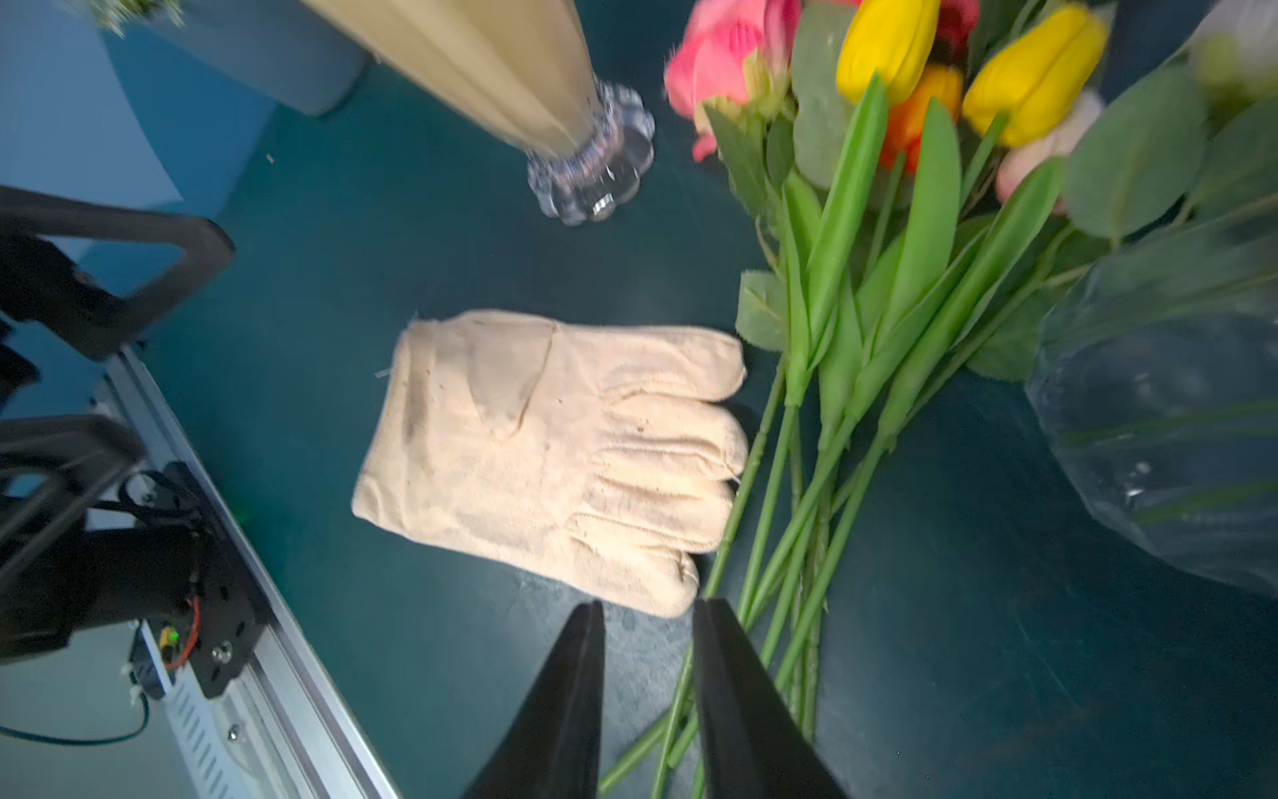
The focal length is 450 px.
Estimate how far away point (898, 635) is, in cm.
19.2
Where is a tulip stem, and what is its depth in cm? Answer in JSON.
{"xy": [996, 128], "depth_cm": 18.5}
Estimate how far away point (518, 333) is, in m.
0.289
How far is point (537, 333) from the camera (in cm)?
28.5
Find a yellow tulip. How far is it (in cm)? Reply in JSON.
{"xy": [1032, 81], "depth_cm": 17.3}
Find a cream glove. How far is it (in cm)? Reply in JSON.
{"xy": [552, 459], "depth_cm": 26.6}
